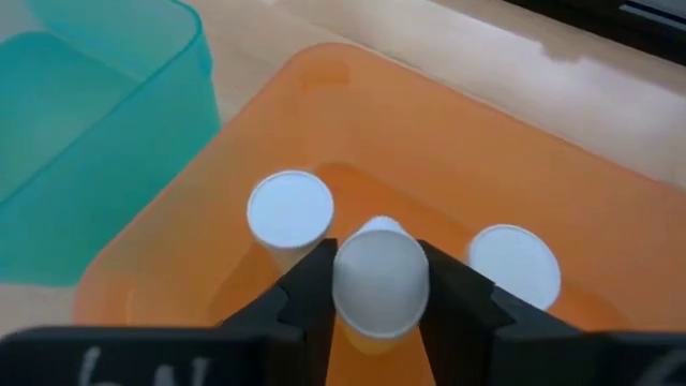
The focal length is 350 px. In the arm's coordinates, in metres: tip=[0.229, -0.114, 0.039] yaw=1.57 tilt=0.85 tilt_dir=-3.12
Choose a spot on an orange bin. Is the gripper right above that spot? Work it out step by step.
Orange bin: pixel (422, 157)
Going straight down, the gripper lands at: (374, 253)
Error right in the image ≈ 0.027 m
Error up in the image ≈ 0.056 m
Image right, in the arm's axes = (cos(yaw), sin(yaw)) = (cos(1.57), sin(1.57)) = (0.001, 1.000)
Image up, in the arm's axes = (-sin(yaw), cos(yaw)) = (-1.000, 0.001)
Move = error right * image right + error up * image up = 0.027 * (0.001, 1.000) + 0.056 * (-1.000, 0.001) = (-0.056, 0.027) m
Target = tip + move = (0.229, -0.114) + (-0.056, 0.027) = (0.173, -0.087) m
Distance to move = sqrt((-0.056)^2 + 0.027^2) = 0.062 m
Lined up (within 0.02 m)? 0.062 >= 0.02, so no
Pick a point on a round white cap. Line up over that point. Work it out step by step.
Round white cap: pixel (292, 198)
Going straight down, the gripper lands at: (374, 253)
Error right in the image ≈ -0.025 m
Error up in the image ≈ 0.012 m
Image right, in the arm's axes = (cos(yaw), sin(yaw)) = (cos(1.57), sin(1.57)) = (0.001, 1.000)
Image up, in the arm's axes = (-sin(yaw), cos(yaw)) = (-1.000, 0.001)
Move = error right * image right + error up * image up = -0.025 * (0.001, 1.000) + 0.012 * (-1.000, 0.001) = (-0.012, -0.025) m
Target = tip + move = (0.229, -0.114) + (-0.012, -0.025) = (0.217, -0.139) m
Distance to move = sqrt((-0.012)^2 + (-0.025)^2) = 0.028 m
Lined up before the move (within 0.02 m)? 0.028 >= 0.02, so no
